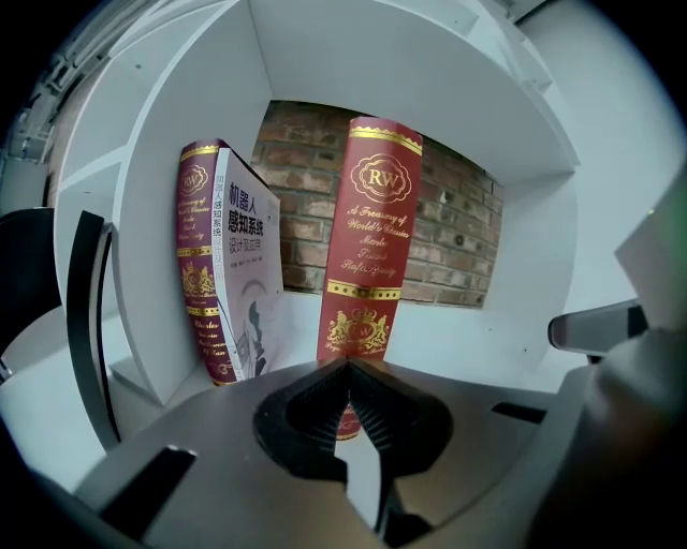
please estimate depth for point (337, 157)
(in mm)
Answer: It's about 345 millimetres away.
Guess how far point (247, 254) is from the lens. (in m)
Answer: Somewhere near 0.170 metres.
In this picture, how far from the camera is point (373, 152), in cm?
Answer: The depth is 9.0 centimetres.
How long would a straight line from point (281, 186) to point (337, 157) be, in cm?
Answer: Best guess: 15.3 centimetres.
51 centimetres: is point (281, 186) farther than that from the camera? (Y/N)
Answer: N.
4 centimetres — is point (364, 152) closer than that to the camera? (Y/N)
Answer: N.
